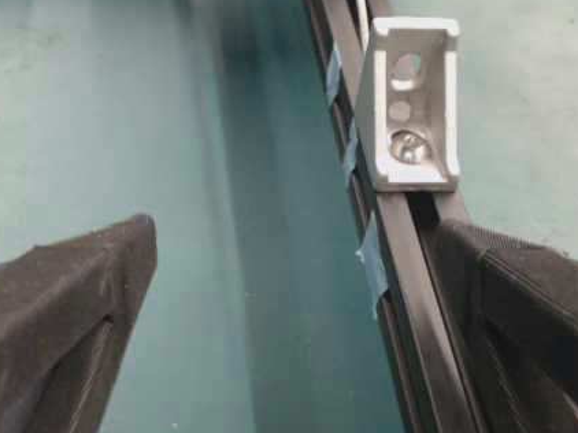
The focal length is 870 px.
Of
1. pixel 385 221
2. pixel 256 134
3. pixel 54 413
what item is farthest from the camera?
pixel 256 134

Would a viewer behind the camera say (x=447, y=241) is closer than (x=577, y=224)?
Yes

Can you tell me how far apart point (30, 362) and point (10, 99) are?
0.167 metres

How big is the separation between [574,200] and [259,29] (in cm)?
11.7

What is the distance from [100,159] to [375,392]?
10.1 cm

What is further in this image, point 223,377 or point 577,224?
point 577,224

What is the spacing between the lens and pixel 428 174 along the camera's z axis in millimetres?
194

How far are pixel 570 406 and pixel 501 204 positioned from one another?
11.9 cm

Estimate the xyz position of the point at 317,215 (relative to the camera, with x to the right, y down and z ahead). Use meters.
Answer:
(0.008, 0.000, 0.235)

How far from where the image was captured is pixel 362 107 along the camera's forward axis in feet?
0.664

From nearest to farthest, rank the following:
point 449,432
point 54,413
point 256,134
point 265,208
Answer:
point 54,413, point 449,432, point 265,208, point 256,134

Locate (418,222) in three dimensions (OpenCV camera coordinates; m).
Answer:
(0.028, 0.001, 0.189)

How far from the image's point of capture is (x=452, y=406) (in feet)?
0.513

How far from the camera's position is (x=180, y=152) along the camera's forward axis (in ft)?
0.810

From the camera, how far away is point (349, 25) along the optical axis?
23.8 centimetres

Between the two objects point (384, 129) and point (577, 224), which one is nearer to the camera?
point (384, 129)

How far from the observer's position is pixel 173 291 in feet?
0.698

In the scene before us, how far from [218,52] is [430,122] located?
0.102 m

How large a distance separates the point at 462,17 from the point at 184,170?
12.7 centimetres

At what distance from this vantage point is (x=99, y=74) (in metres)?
0.268

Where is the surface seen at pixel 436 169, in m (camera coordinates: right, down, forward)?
(0.033, -0.011, 0.196)

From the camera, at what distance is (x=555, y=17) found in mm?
314

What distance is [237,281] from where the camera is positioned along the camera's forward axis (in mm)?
217
